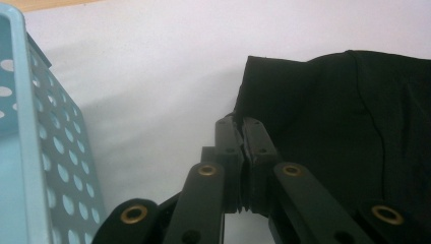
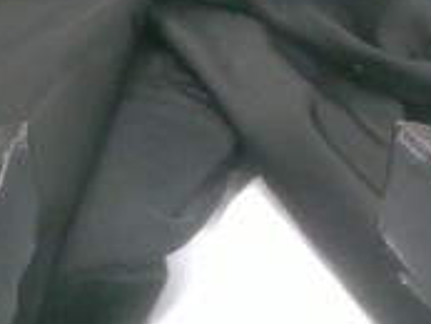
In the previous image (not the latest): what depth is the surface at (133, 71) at Maybe 7.9 inches.
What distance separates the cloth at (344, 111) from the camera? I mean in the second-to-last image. It's roughly 7.3 inches from the lens.
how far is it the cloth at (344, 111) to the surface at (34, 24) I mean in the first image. 11.9 inches or so.
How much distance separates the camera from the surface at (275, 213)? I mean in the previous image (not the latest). Approximately 2.9 inches.
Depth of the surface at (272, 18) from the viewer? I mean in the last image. Depth: 7.7 inches.
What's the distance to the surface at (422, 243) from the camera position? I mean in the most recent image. Depth: 3.6 inches.
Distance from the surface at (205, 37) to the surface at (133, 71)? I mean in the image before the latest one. approx 3.3 inches
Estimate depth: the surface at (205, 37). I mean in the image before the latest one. 9.2 inches.
